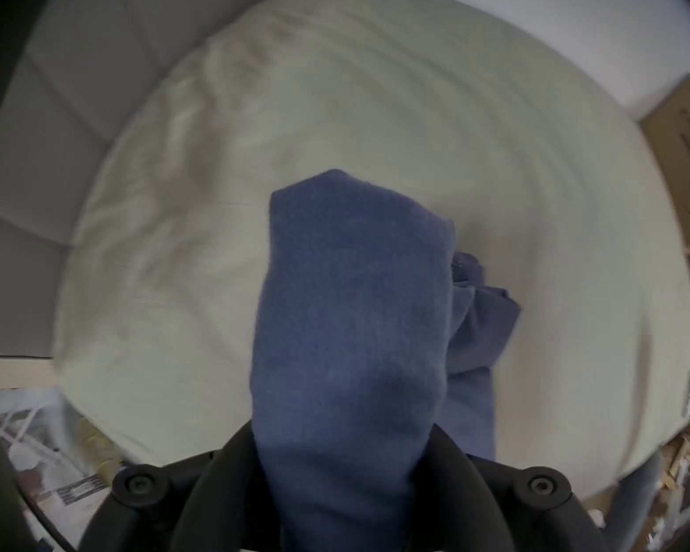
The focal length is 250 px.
Distance of point (310, 80) from the lens? Answer in a sentence.
Answer:
The range from the camera to point (310, 80) is 24.2 cm.
Distance of point (336, 136) from the lens? Answer in a sentence.
Answer:
The range from the camera to point (336, 136) is 22.4 cm.
Distance of point (373, 84) from the lens? Answer in a sentence.
Answer:
The range from the camera to point (373, 84) is 24.4 cm.
